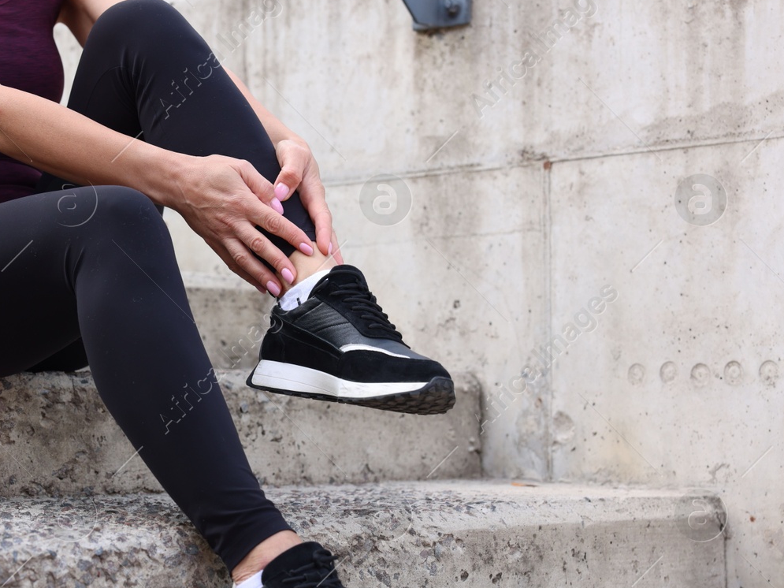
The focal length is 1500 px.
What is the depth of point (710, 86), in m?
2.42
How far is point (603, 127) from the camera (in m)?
2.53
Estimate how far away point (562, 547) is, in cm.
220.1
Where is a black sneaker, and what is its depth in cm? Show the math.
Location: (347, 353)
Edges: (272, 325), (455, 396)
Size in the image = sqrt((455 - 272)^2 + (396 - 325)^2) = 196 px
True size: about 25.0 cm
Distance = focal length * true size / size in the image = 1500 * 25.0 / 196 = 191.3 cm
